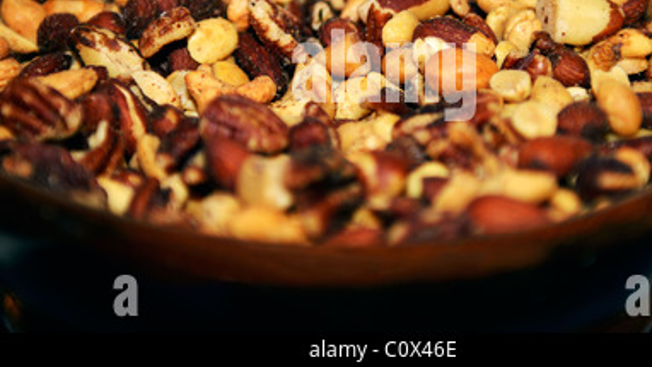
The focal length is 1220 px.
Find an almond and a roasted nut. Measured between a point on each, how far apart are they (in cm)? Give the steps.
Almond: at (454, 34), depth ≈ 35.1 cm
Roasted nut: at (576, 14), depth ≈ 35.5 cm
Gap in the image plane ≈ 3.6 cm
Depth gap = 35.5 - 35.1 = 0.4 cm
Total distance = sqrt(gap in the image plane^2 + depth gap^2) = sqrt(3.6^2 + 0.4^2) = 3.6 cm
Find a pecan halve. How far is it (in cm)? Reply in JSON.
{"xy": [244, 123], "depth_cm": 30.9}
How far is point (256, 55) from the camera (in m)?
0.36
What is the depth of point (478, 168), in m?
0.30
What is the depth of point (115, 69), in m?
0.35
